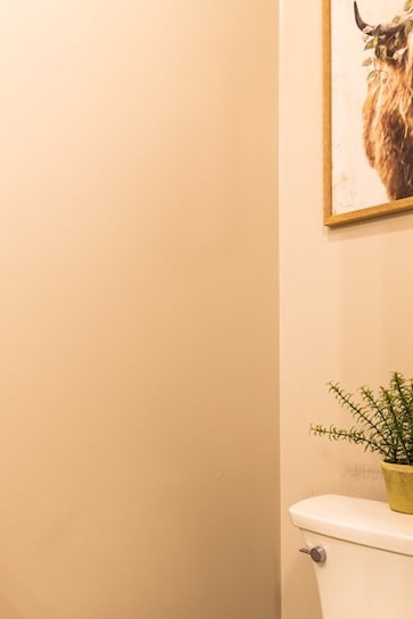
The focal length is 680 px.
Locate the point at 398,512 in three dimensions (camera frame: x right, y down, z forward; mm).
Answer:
(404, 428, 1399)

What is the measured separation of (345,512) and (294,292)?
2.07 ft

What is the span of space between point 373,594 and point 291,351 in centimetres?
69

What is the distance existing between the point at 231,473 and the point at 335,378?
1.16ft

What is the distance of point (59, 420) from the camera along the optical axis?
139 cm

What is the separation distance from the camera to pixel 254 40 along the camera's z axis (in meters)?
1.87

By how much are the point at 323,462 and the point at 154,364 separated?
52cm

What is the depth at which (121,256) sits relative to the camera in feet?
5.04

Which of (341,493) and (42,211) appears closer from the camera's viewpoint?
(42,211)

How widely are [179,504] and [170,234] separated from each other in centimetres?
64

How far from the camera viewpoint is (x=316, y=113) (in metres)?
1.82

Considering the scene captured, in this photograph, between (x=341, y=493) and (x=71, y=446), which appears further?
(x=341, y=493)

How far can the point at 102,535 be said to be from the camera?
1.43 meters

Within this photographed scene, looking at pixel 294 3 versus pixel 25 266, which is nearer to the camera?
pixel 25 266

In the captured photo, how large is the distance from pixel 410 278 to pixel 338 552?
0.64 m

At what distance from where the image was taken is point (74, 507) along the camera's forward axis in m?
1.39

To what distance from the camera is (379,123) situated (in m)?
1.67

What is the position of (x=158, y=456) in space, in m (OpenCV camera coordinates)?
(-0.11, 0.34, 1.56)

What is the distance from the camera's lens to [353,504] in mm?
1485

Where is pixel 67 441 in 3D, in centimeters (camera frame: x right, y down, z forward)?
(-29, 28, 140)

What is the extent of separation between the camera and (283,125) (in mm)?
1897
